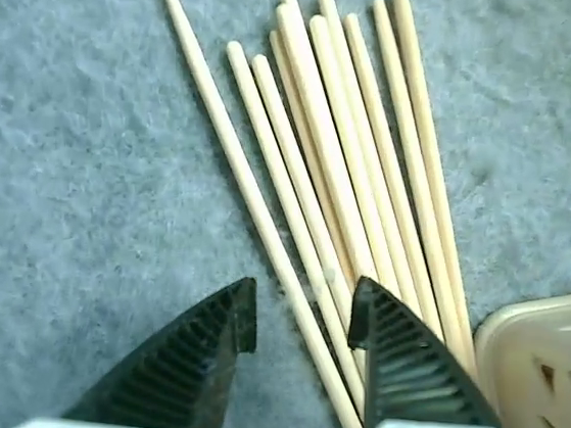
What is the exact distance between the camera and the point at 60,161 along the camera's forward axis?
0.486 ft

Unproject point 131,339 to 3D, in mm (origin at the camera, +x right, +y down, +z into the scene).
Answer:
(-49, 40, 146)

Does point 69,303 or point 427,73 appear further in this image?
point 427,73

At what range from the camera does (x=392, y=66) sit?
16.7cm

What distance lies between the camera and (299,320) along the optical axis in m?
0.15

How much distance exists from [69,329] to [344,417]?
91 millimetres

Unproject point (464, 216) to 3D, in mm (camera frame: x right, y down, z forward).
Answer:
(66, 1, 170)

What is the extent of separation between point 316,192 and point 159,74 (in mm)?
67

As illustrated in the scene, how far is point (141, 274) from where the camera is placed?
149 mm

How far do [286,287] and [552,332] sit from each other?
0.276 feet

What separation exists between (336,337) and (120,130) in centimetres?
9.9

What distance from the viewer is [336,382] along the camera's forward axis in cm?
15.1

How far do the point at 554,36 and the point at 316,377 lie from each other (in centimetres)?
16.2

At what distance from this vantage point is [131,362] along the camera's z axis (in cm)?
9.3

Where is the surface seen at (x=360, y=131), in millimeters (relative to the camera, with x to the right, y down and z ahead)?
(26, -29, 162)

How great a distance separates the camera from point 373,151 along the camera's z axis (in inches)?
6.38

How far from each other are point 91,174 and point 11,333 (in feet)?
0.18

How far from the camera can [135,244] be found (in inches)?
5.88

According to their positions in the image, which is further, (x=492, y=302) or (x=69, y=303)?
(x=492, y=302)

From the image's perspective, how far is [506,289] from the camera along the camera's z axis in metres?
0.17
